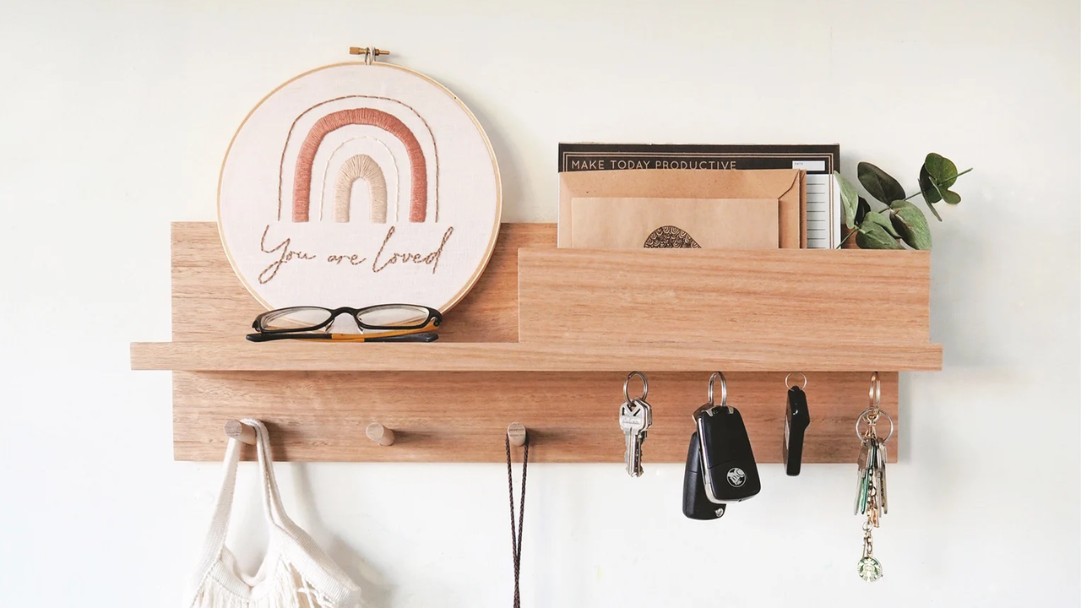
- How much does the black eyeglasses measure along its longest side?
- ~138 millimeters
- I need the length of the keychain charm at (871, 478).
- ~151 millimeters
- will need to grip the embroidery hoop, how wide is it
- ~208 millimeters
